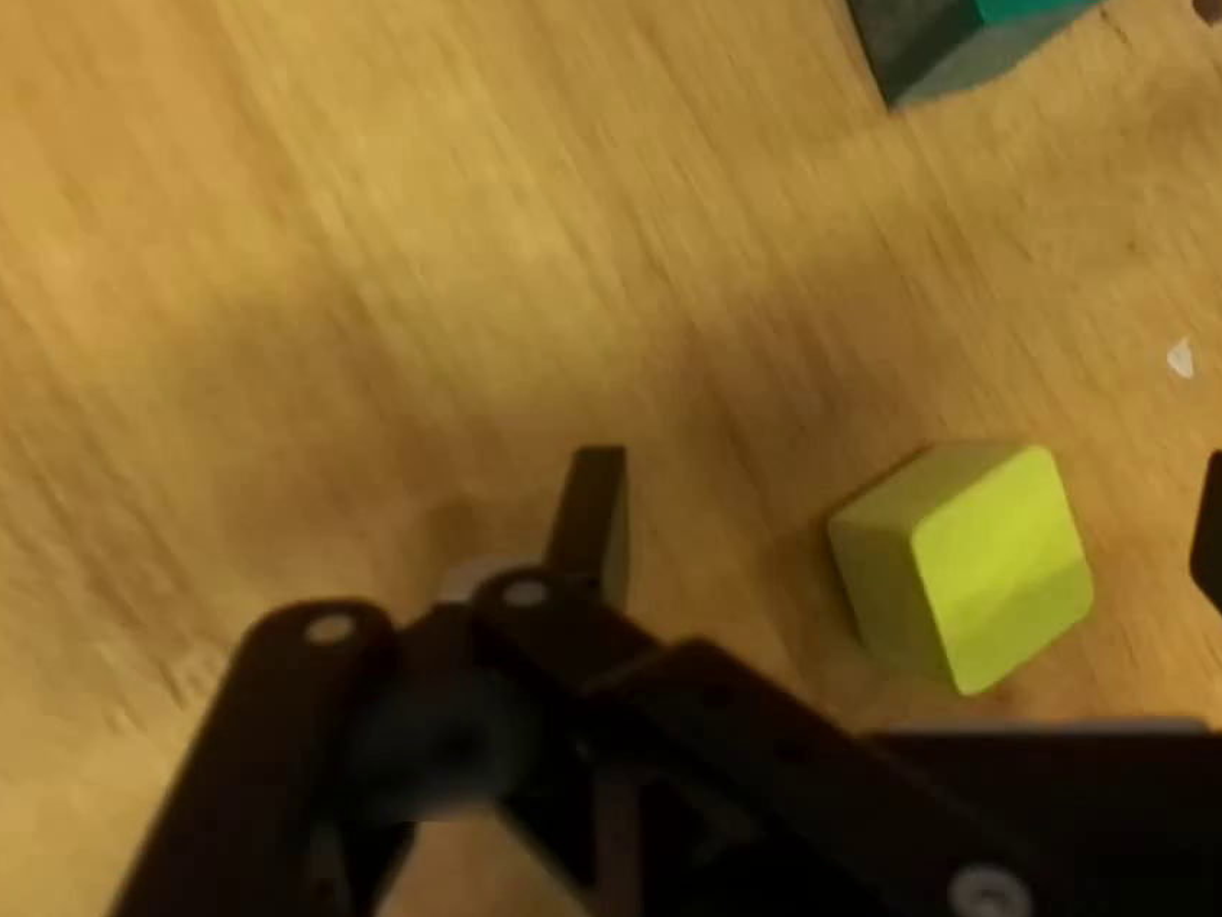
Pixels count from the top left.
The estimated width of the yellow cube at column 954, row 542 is 4.2 centimetres.
